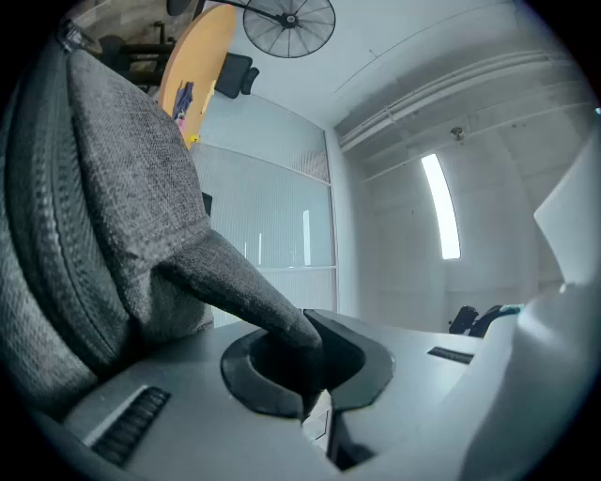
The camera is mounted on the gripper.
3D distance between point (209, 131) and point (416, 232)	3.02 m
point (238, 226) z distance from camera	1.14 m
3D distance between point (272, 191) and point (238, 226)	0.51 m
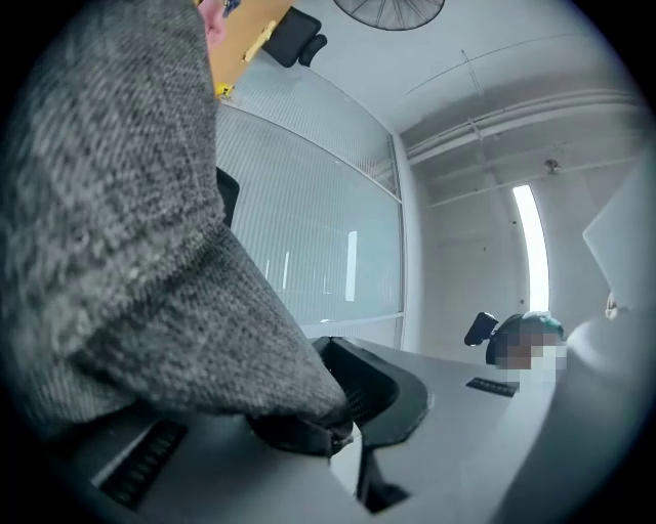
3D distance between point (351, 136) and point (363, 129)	0.32 m
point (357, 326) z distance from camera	0.96 m
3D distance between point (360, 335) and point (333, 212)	0.82 m
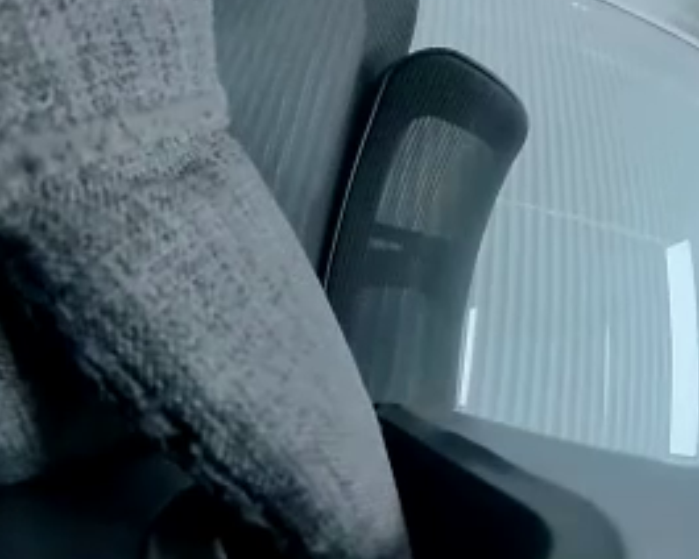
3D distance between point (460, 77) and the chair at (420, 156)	0.07 m
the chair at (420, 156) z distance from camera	0.29 m
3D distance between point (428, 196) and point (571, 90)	0.49 m
